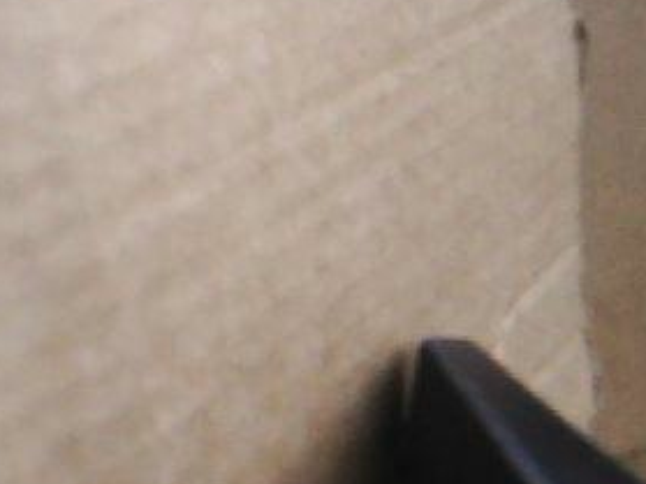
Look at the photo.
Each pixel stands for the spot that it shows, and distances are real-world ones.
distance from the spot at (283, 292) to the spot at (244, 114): 2 centimeters
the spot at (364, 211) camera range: 12 centimeters
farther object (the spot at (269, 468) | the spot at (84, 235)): The spot at (269, 468)
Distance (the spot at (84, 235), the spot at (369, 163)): 4 centimeters
